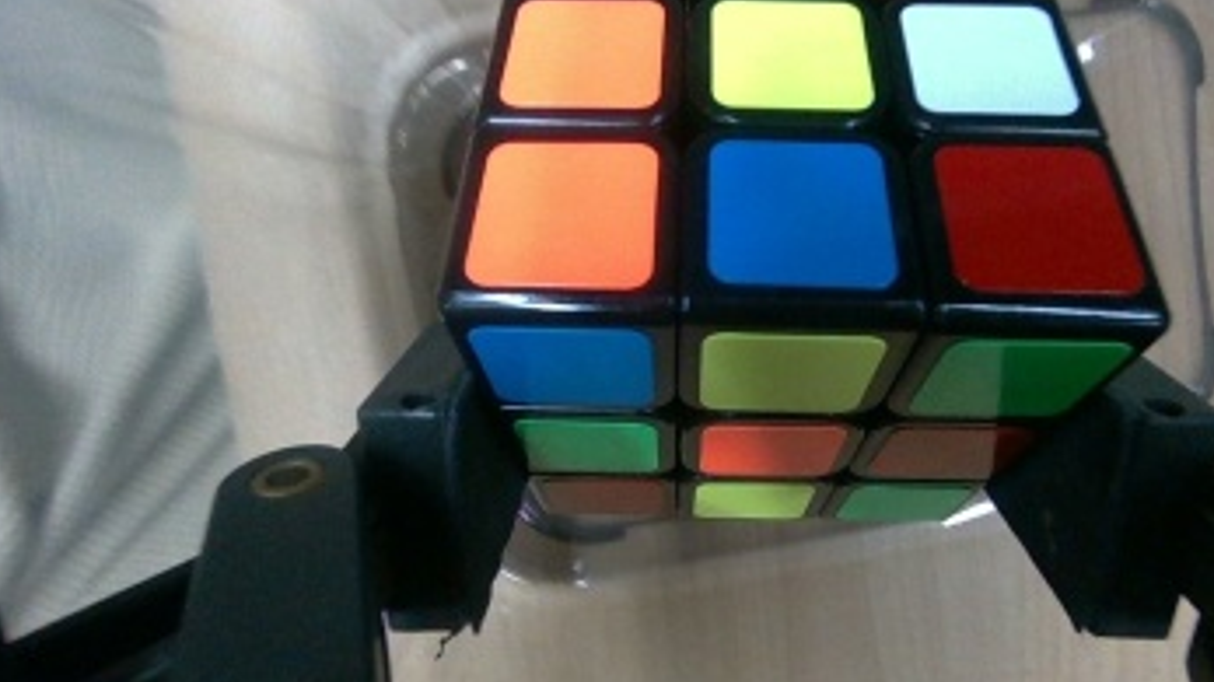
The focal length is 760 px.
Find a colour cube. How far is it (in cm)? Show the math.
Pixel: (802, 271)
Endpoints: (465, 200), (1129, 211)
Span in pixels = √((1129 − 465)² + (211 − 200)²) = 664 px
Physical span ≈ 5.7 cm
Depth = focal length × physical span / span in pixels = 760 × 5.7 / 664 = 6.5 cm
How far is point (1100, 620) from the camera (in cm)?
7.4
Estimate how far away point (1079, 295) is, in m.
0.061
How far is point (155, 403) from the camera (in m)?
0.180
